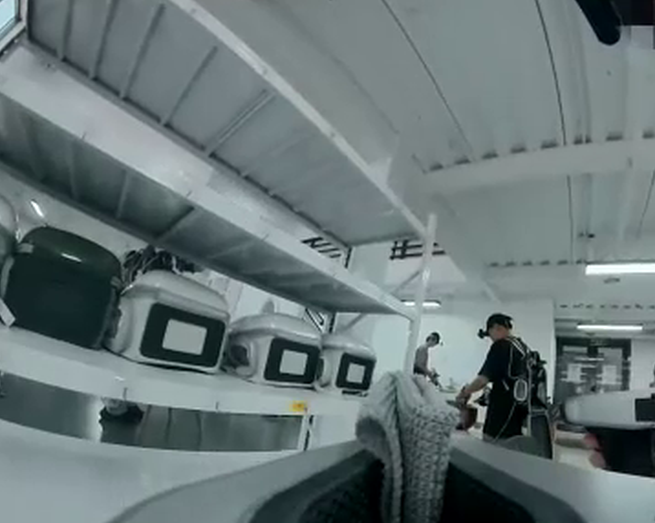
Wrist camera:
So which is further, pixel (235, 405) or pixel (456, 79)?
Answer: Pixel (456, 79) sits farther back.
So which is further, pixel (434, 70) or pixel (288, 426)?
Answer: Pixel (288, 426) sits farther back.
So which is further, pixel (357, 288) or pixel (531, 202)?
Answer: Pixel (531, 202) sits farther back.
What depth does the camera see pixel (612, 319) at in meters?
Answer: Maybe 3.36 m.
